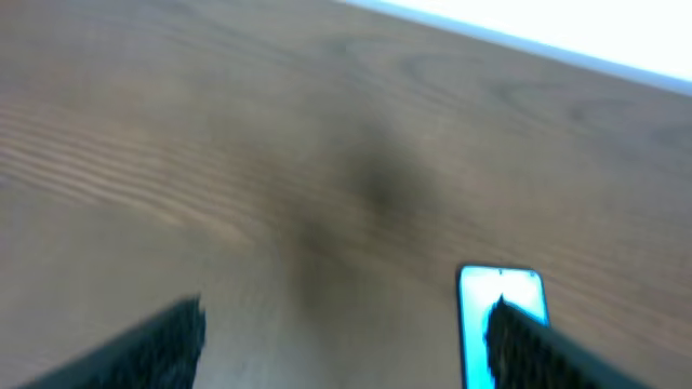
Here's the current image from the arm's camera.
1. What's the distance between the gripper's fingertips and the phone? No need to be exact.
It's 25 cm.
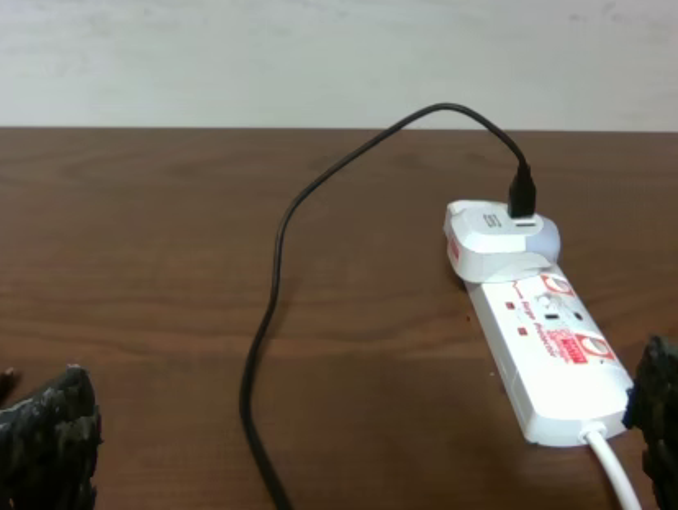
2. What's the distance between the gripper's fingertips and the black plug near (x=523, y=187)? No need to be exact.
It's 27 cm.
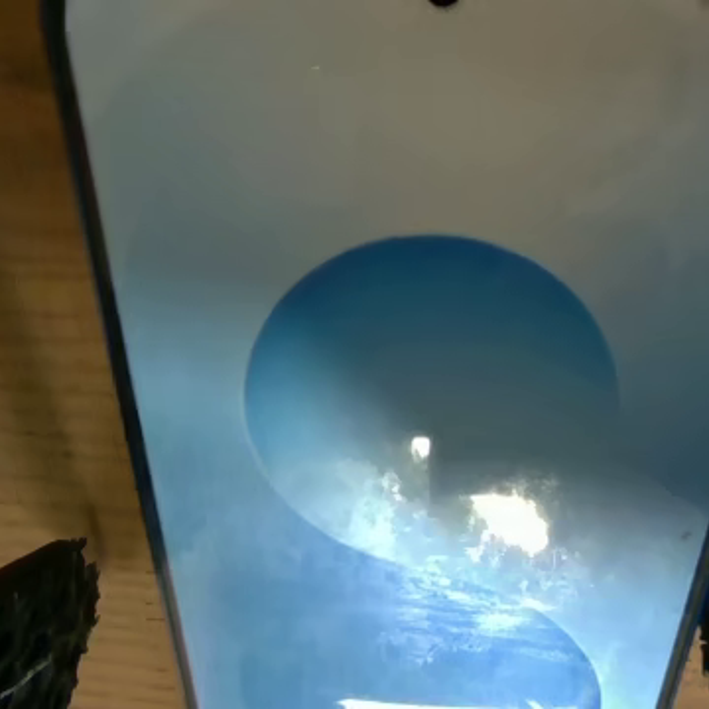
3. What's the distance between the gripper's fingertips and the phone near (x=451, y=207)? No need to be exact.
It's 6 cm.
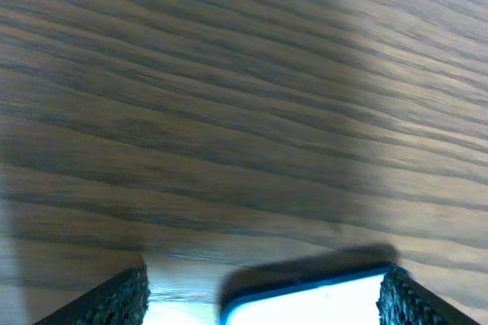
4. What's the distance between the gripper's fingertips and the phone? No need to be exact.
It's 3 cm.
